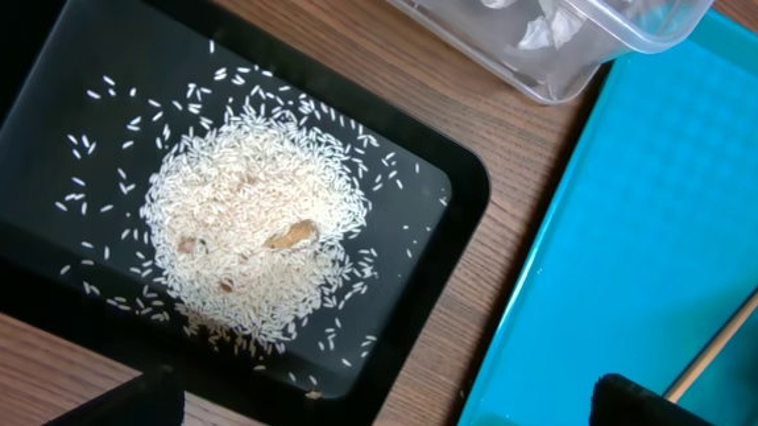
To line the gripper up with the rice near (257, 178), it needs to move 0.076 m left.
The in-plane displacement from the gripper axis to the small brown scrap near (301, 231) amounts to 0.051 m left and 0.035 m down.
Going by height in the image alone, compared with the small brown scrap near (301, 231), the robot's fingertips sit lower.
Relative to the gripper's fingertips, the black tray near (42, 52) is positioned 0.191 m left, 0.062 m up and 0.185 m forward.
